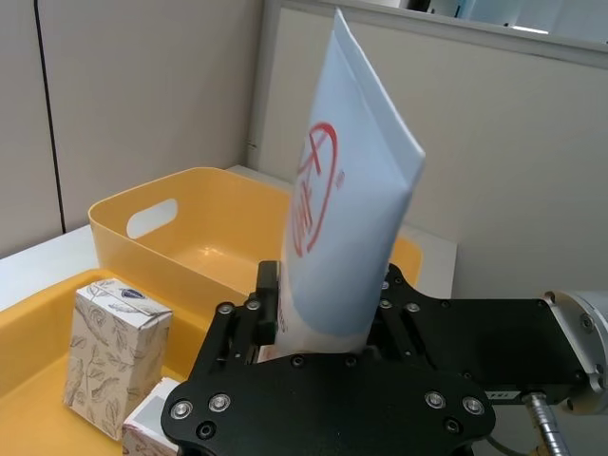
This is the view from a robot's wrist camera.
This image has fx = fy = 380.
Q1. Determine whether the surface at (572,408) or the surface at (83,116) is closer to the camera.
A1. The surface at (572,408)

Q2. Determine whether the surface at (546,108) or the surface at (229,79) is closer to the camera.
A2. The surface at (546,108)

Q3. Determine whether the surface at (92,112) or the surface at (172,358) is closer to the camera.
A3. The surface at (172,358)

Q4. Range to the surface at (344,186) (centimetres)? Round it.
A4. 10 cm

Q5. What's the distance between the surface at (172,358) and the surface at (572,408) (centimetres)? Round it.
A5. 28 cm

